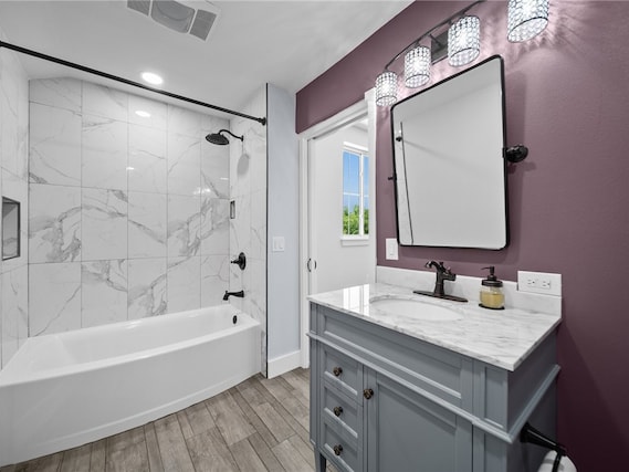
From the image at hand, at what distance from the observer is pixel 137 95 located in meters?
2.41

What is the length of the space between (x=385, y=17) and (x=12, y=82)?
240 cm

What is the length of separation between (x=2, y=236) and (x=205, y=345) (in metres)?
1.43

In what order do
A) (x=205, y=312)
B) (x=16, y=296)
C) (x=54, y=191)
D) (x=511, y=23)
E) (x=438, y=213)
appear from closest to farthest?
(x=511, y=23) → (x=438, y=213) → (x=16, y=296) → (x=54, y=191) → (x=205, y=312)

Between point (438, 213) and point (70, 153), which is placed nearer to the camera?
point (438, 213)

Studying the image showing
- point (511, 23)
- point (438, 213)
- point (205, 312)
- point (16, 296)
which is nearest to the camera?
point (511, 23)

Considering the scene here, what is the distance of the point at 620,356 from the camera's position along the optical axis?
0.90 metres

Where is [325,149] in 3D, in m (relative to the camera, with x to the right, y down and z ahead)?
(0.12, -0.99, 2.98)

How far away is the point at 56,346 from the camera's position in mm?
1954

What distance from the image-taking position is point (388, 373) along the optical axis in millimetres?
939

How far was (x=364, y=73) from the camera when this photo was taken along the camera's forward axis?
1764 millimetres

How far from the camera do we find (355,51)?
1.82 metres

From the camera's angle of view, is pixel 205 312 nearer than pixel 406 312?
No

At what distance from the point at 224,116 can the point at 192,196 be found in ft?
3.16

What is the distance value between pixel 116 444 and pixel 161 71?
2572 mm

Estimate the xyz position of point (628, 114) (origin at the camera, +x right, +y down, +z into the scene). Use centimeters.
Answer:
(104, -40, 87)

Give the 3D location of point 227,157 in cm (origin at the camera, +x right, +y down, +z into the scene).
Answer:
(-99, -89, 291)

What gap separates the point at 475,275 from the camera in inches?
49.2

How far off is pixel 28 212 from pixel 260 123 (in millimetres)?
1936

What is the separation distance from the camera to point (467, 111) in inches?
49.1

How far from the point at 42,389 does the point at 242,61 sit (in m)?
2.43

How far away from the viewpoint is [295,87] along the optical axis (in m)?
2.32

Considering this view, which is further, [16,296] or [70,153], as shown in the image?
[70,153]
